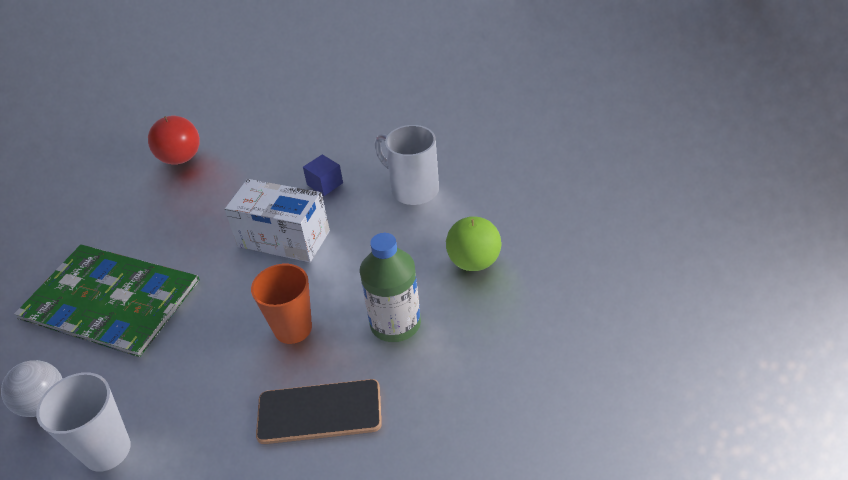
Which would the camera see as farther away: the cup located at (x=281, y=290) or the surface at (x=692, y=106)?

the surface at (x=692, y=106)

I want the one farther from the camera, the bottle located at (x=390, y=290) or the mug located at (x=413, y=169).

the mug

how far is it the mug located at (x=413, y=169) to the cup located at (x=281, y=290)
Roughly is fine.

0.26 meters

